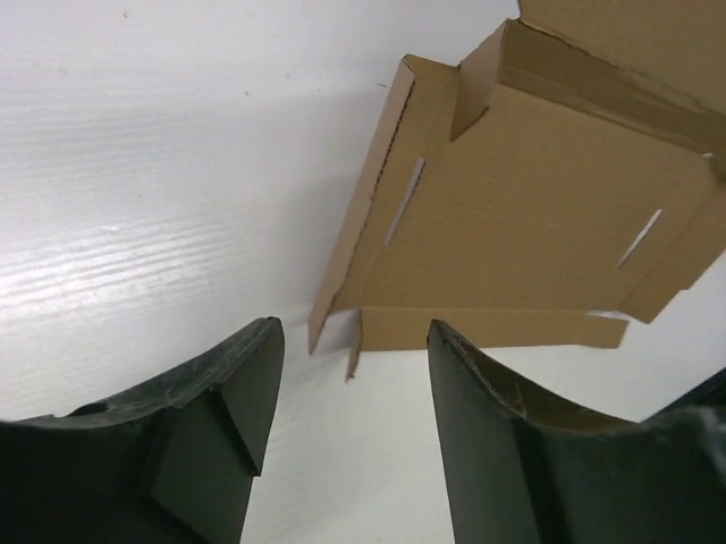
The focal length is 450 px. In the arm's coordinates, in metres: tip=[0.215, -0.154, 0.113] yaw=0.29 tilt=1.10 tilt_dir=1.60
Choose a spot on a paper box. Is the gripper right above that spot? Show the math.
Paper box: pixel (540, 192)
Where the gripper would land: (273, 330)
Gap right in the image ≈ 0.133 m
Gap up in the image ≈ 0.079 m
Image right, in the arm's axes = (cos(yaw), sin(yaw)) = (cos(0.29), sin(0.29)) = (0.958, 0.286)
Image up, in the arm's axes = (-sin(yaw), cos(yaw)) = (-0.286, 0.958)
Move = gap right · image right + gap up · image up = 0.133 · (0.958, 0.286) + 0.079 · (-0.286, 0.958) = (0.105, 0.114) m
Goal = tip + move = (0.215, -0.154) + (0.105, 0.114) = (0.320, -0.040) m
Length of the move = √(0.105² + 0.114²) = 0.155 m
Lined up (within 0.02 m)? 0.155 ≥ 0.02, so no
